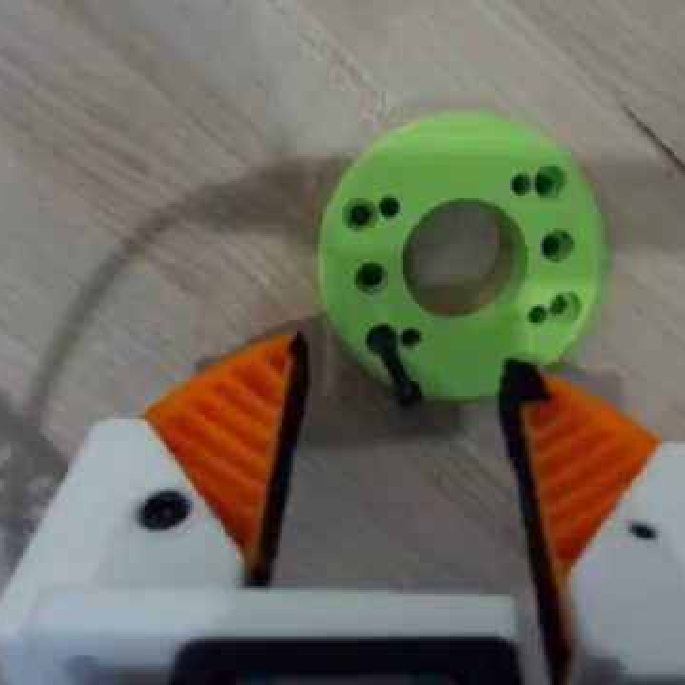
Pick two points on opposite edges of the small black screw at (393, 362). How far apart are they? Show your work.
Physical size ≈ 2.8 cm
Edges: (375, 326), (414, 404)
Size in pixels = √((414 − 375)² + (404 − 326)²) = 87 px
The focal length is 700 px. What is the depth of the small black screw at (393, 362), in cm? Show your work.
Distance = focal length × physical size / size in pixels = 700 × 2.8 / 87 = 22.5 cm
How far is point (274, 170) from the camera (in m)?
0.218
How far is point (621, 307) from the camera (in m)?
0.234
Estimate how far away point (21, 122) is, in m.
0.210
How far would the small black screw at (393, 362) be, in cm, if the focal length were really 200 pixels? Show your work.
Distance = focal length × physical size / size in pixels = 200 × 2.8 / 87 = 6.4 cm
